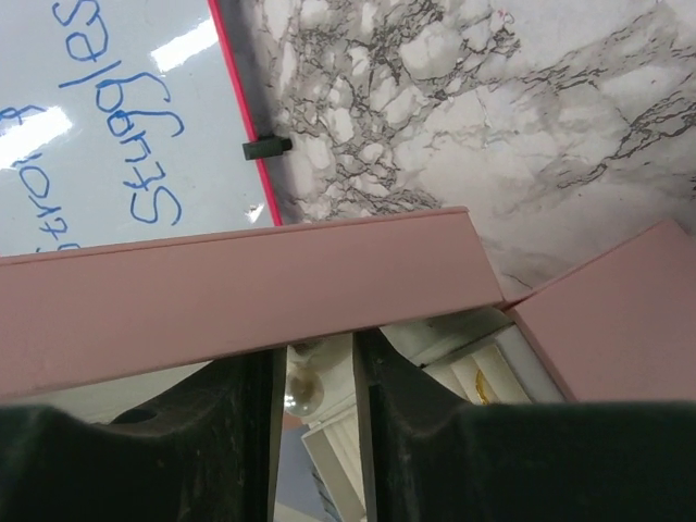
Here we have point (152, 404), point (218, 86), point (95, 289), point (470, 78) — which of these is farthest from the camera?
point (218, 86)

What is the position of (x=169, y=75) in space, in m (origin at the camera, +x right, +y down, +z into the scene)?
(-0.136, -0.141, 0.354)

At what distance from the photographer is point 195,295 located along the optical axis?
10.6 centimetres

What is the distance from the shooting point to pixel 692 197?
148 millimetres

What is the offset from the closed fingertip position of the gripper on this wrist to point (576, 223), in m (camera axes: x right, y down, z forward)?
(0.098, -0.034, 0.036)

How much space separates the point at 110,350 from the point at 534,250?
0.171m

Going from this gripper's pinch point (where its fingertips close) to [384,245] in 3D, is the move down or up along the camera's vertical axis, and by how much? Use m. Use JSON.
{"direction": "up", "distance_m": 0.024}

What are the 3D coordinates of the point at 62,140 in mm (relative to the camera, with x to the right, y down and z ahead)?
(-241, -102, 389)

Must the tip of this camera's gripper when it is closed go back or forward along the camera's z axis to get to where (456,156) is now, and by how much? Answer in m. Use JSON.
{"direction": "forward", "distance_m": 0.077}

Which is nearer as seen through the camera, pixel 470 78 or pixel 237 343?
pixel 237 343

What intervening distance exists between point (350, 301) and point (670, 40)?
0.122m

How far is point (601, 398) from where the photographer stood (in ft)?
0.374

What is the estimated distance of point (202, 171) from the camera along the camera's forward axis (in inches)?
14.97

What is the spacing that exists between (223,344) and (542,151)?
146 millimetres

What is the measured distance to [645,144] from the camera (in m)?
0.154

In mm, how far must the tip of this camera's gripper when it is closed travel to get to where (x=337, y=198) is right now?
197

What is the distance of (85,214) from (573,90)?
40.0 centimetres

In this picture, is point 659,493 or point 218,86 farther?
point 218,86

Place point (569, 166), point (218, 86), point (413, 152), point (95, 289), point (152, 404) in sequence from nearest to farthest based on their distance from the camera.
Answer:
point (152, 404) < point (95, 289) < point (569, 166) < point (413, 152) < point (218, 86)

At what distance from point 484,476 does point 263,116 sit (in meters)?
0.391

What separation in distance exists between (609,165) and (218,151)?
0.288 metres

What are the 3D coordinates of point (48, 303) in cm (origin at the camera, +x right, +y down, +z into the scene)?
(-6.4, 0.9, 9.9)

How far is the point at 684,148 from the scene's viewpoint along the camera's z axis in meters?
0.145

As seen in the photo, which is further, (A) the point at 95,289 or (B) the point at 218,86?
(B) the point at 218,86

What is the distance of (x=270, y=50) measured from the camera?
1.133 feet

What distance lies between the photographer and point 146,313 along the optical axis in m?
0.103

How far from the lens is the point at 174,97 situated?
36.0 centimetres
